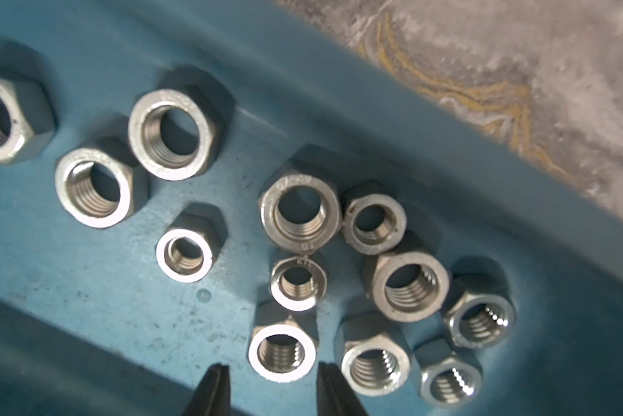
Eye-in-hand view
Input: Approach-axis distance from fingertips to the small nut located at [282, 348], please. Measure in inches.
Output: about 0.8 in
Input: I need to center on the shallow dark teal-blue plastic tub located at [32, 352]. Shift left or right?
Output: left
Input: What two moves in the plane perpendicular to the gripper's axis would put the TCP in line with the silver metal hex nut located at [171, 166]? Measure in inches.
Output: left: 1.3 in, then up: 2.2 in
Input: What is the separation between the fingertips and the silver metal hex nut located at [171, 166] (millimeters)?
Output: about 69 mm
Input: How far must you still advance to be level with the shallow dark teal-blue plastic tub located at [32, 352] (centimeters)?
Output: about 2.0 cm
